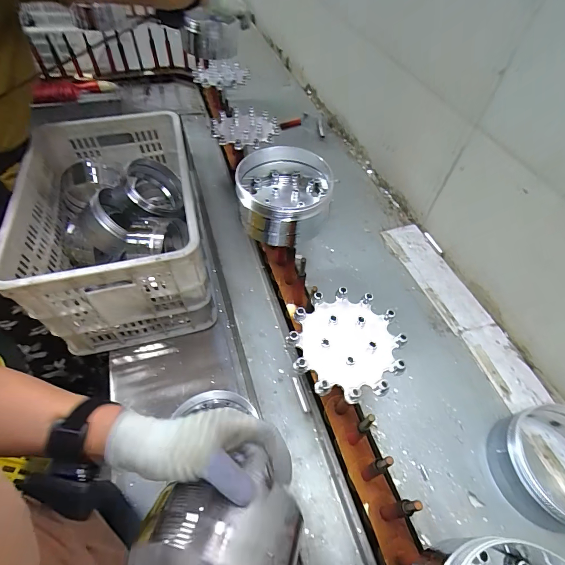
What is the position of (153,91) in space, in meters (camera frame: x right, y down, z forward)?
(-0.476, -0.706, 1.214)

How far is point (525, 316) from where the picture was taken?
61.5 centimetres

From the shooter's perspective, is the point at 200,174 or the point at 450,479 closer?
the point at 450,479

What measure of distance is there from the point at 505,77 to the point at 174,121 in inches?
30.59

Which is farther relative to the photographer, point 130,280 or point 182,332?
point 182,332

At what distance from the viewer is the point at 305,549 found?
1.447ft

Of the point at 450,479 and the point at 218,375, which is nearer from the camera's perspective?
the point at 450,479

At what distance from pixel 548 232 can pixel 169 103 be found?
4.197ft

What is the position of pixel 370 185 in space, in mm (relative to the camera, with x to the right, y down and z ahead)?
(244, -269, 913)

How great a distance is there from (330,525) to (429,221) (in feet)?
2.090

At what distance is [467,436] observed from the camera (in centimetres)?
53.4

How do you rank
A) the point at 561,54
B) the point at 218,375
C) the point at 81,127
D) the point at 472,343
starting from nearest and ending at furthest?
1. the point at 561,54
2. the point at 472,343
3. the point at 218,375
4. the point at 81,127

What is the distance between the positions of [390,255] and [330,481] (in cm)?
48.3

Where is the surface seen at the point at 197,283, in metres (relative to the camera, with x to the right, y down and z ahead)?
(-0.176, 0.001, 0.679)

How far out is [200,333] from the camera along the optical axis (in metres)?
0.807

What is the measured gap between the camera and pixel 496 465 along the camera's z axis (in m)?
0.507

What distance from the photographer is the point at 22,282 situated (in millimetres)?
538

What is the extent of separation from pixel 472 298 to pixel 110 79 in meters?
1.339

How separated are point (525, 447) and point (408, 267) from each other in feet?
1.253

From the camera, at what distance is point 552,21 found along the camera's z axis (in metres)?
0.448

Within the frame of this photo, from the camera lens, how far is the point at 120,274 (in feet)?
1.921

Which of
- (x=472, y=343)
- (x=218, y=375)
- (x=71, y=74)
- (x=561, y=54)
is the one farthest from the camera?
(x=71, y=74)

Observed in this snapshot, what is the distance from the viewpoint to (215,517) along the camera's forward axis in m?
0.297
